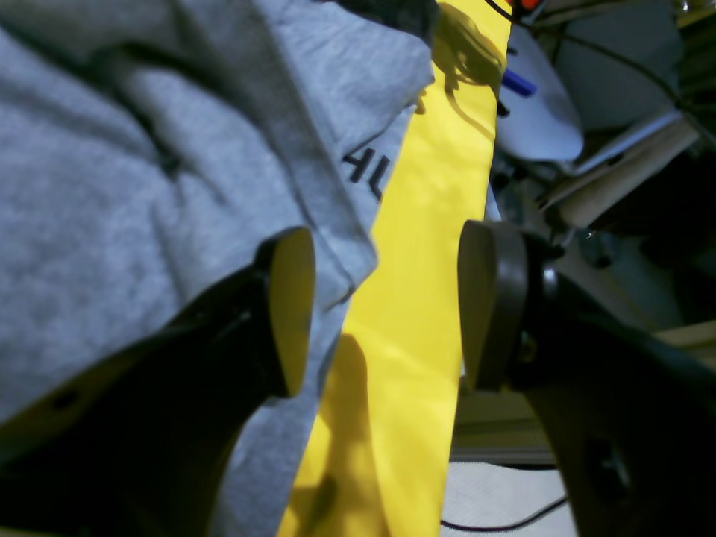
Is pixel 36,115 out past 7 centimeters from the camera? yes
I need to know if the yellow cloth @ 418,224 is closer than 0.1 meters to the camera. no
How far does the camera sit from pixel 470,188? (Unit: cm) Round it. 31 centimeters
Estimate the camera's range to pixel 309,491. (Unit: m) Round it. 0.17 meters
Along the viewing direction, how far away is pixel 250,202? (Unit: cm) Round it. 18 centimeters
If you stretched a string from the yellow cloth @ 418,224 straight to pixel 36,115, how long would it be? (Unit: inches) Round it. 8 inches
